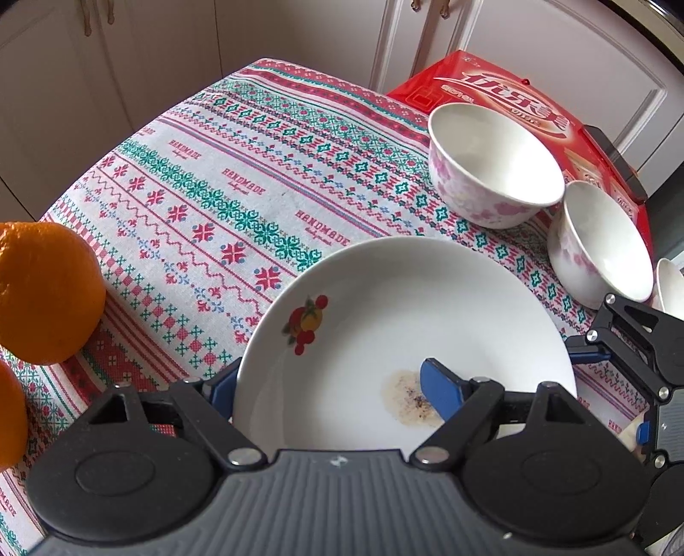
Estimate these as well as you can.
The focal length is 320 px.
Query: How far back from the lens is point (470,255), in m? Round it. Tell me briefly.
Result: Point (470,255) appears at a camera distance of 0.16 m.
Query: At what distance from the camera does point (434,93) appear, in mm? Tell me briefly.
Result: The distance between the lens and point (434,93) is 321 mm.
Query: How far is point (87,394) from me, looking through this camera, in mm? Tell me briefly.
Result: Point (87,394) has a depth from the camera of 136 mm.
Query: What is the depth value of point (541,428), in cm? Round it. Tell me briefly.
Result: The depth of point (541,428) is 6 cm.
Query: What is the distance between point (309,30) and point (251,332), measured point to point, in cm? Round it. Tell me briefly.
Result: distance from point (309,30) to point (251,332) is roughly 81 cm
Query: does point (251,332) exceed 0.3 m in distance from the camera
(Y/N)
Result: N
